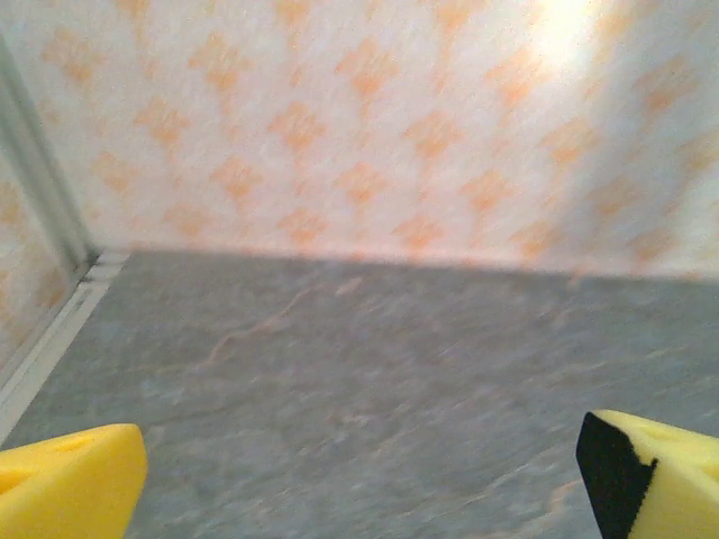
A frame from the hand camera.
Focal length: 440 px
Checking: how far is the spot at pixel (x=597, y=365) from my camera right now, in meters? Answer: 0.439 m.
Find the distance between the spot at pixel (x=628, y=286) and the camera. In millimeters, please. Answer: 530 mm.
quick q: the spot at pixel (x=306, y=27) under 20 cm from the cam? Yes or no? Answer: No.
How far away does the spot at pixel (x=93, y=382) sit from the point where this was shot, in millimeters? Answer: 407 mm.
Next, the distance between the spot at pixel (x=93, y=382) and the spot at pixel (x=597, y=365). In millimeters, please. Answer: 486 mm.
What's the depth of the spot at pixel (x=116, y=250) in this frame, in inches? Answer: 22.2 in.
